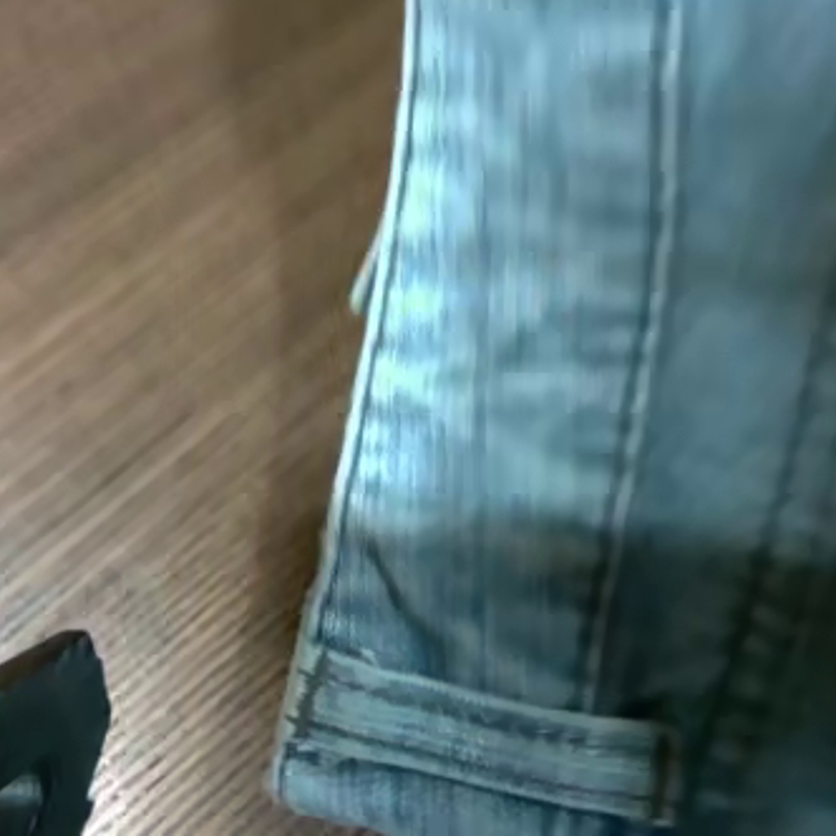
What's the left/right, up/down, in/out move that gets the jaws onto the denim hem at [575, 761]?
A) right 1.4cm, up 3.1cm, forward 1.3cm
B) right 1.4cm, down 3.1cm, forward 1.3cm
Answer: B) right 1.4cm, down 3.1cm, forward 1.3cm
